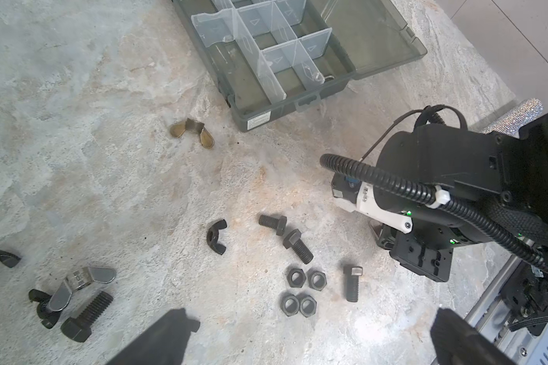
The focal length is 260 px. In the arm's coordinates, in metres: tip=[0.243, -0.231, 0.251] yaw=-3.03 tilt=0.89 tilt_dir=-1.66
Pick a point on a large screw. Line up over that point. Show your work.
Large screw: at (77, 326)
Going straight down, the gripper lands at: (257, 301)
Offset right in the image ≈ -0.171 m
Offset up in the image ≈ -0.017 m
Image right, in the arm's axes = (cos(yaw), sin(yaw)) = (cos(-3.03), sin(-3.03)) = (-0.994, -0.111)
Image up, in the arm's axes = (-sin(yaw), cos(yaw)) = (0.111, -0.994)
Move = offset right · image right + offset up · image up = -0.171 · (-0.994, -0.111) + (-0.017) · (0.111, -0.994) = (0.168, 0.036) m
Goal = tip + move = (0.243, -0.231) + (0.168, 0.036) = (0.411, -0.195) m
Length of the move = √(0.168² + 0.036²) = 0.172 m
Lined up already (within 0.02 m)? 0.172 ≥ 0.02, so no
